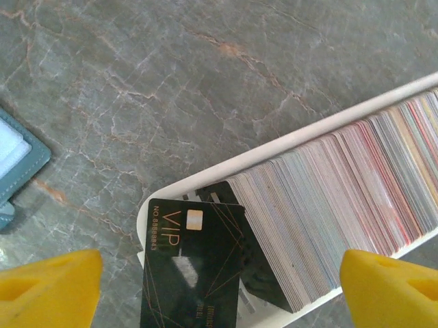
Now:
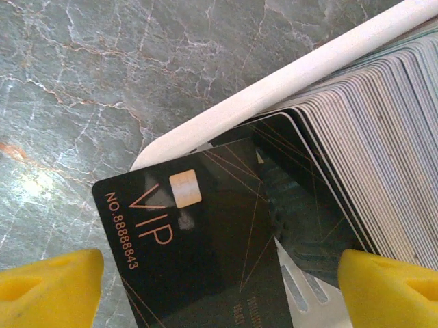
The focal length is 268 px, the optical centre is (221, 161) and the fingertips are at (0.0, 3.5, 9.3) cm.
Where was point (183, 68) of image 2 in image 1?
[173, 155]
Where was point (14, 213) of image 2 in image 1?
[43, 238]
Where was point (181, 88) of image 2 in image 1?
[171, 166]
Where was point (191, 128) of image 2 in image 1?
[179, 185]
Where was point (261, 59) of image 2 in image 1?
[220, 154]
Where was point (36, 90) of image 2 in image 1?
[83, 159]
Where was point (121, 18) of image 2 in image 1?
[142, 125]
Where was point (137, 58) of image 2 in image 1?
[148, 147]
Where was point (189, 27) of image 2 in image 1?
[180, 133]
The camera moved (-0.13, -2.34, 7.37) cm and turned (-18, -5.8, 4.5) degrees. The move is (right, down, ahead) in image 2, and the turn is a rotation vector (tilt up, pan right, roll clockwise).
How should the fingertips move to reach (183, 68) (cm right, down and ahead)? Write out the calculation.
In image 1: (173, 155)
Lens distortion: small, but the parallax is too slight for a reliable depth
Depth ≈ 11.6 cm
Right of the camera = (x - centre x) · depth / focal length = (183 - 221) · 11.6 / 268 = -1.6 cm
Down from the camera = (y - centre y) · depth / focal length = (68 - 161) · 11.6 / 268 = -4.0 cm
From the fingertips = (right, down, depth) - fingertips = (-1.6, -4.0, 11.6) - (0.0, 3.5, 9.3) = (-1.6, -7.5, 2.3) cm
Would closing now pinch that exact spot? no
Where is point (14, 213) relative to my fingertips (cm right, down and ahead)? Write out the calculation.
In image 1: (43, 238)
Lens distortion: small
Corrected for the turn = (43, 238) rotated by (18, 5.8, -4.5) degrees = (89, 161)
Shift in x = 89 - 14 = 75 px
Pixels from centre = 89 - 221 = -132 px
Depth = (focal length · move right - pixels from centre · move ahead) / shift = (268 · (-0.13) - (-132) · 7.37) / 75 = (-34.84 - (-972.84)) / 75 = 938 / 75 = 12.5 cm
Right of the camera = (x - centre x) · depth / focal length = (14 - 221) · 12.5 / 268 = -9.7 cm
Down from the camera = (y - centre y) · depth / focal length = (213 - 161) · 12.5 / 268 = 2.4 cm
From the fingertips = (right, down, depth) - fingertips = (-9.7, 2.4, 12.5) - (0.0, 3.5, 9.3) = (-9.7, -1.1, 3.2) cm
Would closing now pinch that exact spot? no
